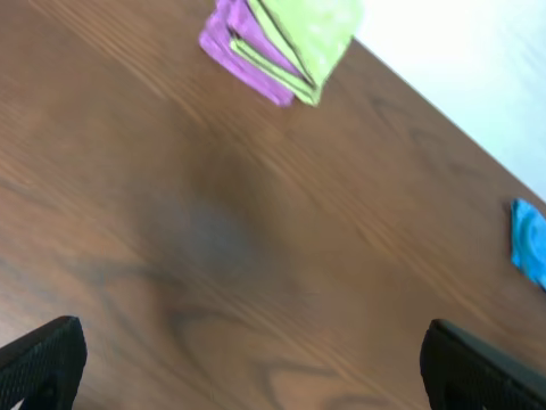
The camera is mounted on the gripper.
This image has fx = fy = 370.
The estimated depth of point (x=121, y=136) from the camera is 40.1 cm.
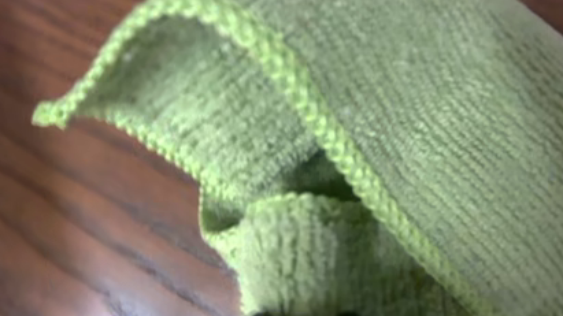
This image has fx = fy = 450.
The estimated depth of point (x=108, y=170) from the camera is 14.1 cm.
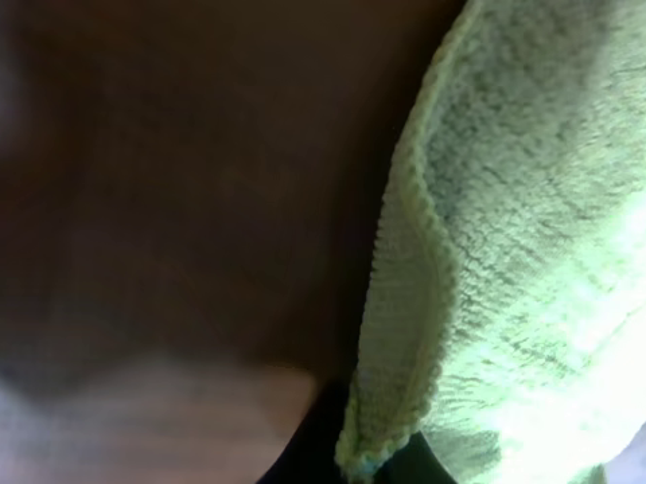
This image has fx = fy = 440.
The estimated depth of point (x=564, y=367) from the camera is 16.5 cm.
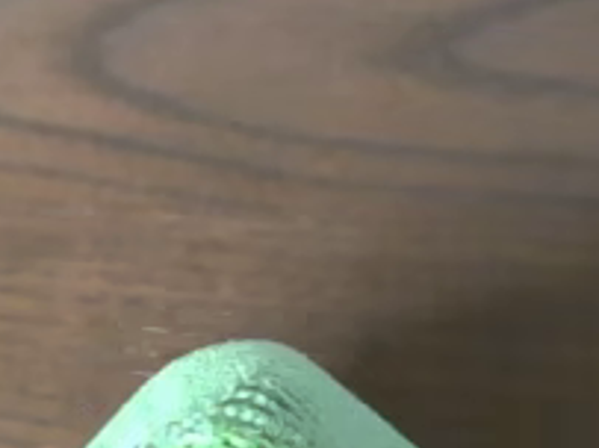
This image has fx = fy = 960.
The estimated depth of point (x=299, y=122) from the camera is 27.2 cm.
